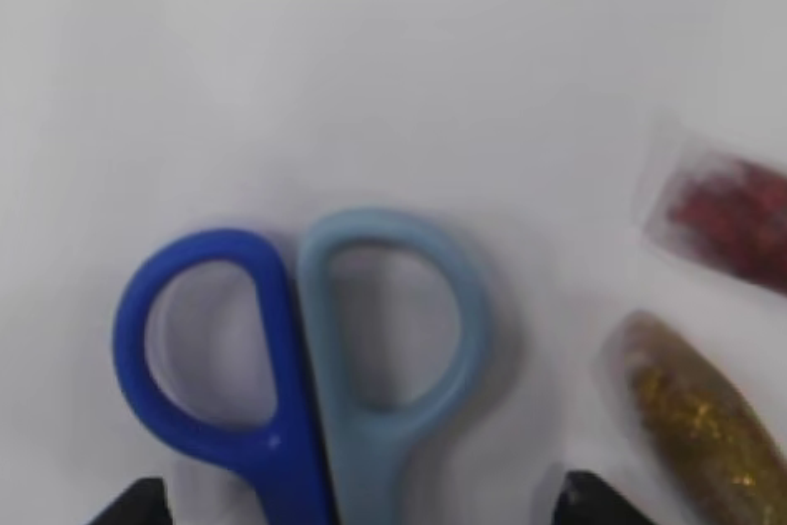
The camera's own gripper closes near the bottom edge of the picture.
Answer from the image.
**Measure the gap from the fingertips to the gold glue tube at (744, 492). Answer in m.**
0.054m

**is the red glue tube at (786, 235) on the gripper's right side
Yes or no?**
yes

